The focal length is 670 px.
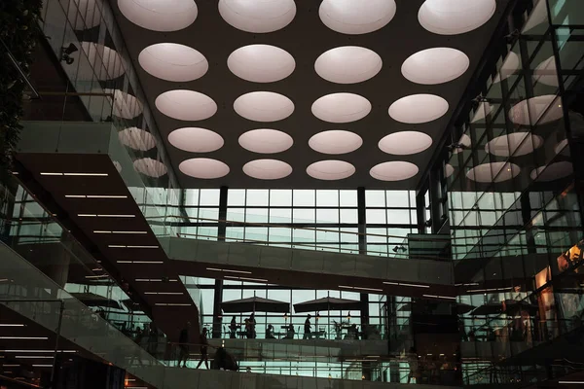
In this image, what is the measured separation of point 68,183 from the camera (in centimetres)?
1838

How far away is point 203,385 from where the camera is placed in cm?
2348

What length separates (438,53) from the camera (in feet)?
89.9

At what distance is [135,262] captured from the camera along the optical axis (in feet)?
86.9

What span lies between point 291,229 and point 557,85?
14229mm

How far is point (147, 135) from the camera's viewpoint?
2278 cm

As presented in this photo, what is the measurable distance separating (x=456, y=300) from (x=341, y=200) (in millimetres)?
16768

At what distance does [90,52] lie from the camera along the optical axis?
71.6 ft

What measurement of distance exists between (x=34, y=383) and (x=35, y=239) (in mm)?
3465

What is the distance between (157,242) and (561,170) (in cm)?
1364

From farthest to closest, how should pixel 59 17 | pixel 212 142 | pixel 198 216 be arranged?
pixel 212 142
pixel 198 216
pixel 59 17

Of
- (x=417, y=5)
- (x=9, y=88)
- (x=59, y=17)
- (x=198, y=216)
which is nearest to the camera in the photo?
(x=9, y=88)

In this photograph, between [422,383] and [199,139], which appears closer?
[422,383]

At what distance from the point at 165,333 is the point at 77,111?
76.7ft

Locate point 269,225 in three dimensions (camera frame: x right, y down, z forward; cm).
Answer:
(-100, 134, 2936)

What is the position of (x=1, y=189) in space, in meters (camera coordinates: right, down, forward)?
(-4.94, -0.09, 11.39)

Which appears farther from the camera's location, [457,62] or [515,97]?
[457,62]

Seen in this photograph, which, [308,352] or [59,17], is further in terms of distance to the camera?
[308,352]

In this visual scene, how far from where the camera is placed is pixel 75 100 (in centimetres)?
1680

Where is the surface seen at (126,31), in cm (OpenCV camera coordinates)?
(-636, -625, 2569)

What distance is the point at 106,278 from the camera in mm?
18125

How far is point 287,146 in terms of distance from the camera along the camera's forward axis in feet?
113

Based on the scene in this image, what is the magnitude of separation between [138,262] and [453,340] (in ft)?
46.8
